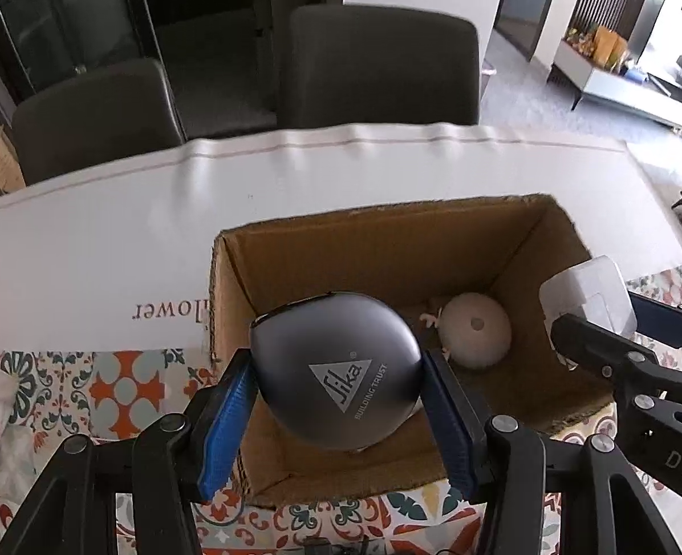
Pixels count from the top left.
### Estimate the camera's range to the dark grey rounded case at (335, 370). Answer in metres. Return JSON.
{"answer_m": 0.102}

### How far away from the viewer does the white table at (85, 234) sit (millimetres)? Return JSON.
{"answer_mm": 374}

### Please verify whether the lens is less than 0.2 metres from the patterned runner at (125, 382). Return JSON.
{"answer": false}

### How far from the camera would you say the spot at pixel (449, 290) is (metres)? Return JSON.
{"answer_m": 0.311}

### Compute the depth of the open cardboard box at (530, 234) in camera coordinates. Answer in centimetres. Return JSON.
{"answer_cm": 24.4}

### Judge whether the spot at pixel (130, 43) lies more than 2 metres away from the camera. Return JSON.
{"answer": false}

